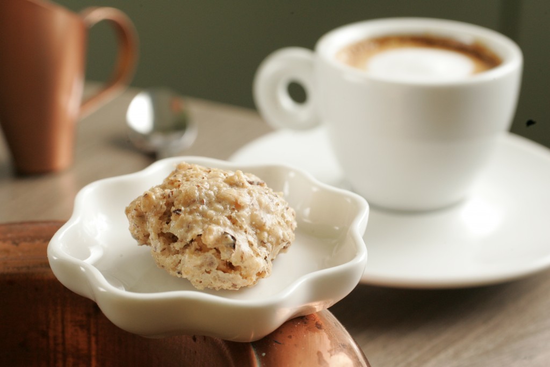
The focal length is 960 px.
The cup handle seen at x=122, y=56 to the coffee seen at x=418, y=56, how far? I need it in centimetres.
approx. 14.9 cm
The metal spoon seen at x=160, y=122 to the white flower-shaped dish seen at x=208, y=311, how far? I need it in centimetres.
approx. 22.0 cm
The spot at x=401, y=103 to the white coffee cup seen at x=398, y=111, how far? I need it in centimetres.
approx. 0.3 cm
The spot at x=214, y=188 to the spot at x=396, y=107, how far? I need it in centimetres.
approx. 12.3 cm
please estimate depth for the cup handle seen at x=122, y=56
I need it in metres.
approx. 0.466 m
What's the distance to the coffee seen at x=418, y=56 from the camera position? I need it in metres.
approx. 0.399 m
